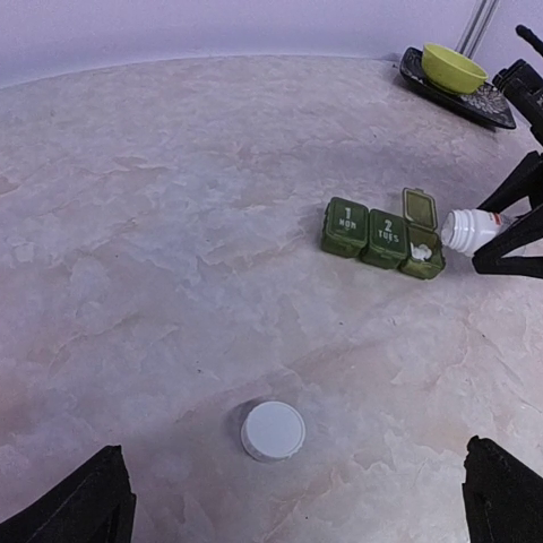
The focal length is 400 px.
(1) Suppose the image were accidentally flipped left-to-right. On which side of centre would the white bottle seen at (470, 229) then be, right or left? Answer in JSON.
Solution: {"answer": "left"}
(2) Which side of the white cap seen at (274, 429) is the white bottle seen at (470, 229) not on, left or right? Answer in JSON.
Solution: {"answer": "left"}
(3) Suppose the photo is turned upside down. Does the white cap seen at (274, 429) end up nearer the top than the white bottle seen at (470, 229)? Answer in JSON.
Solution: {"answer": "yes"}
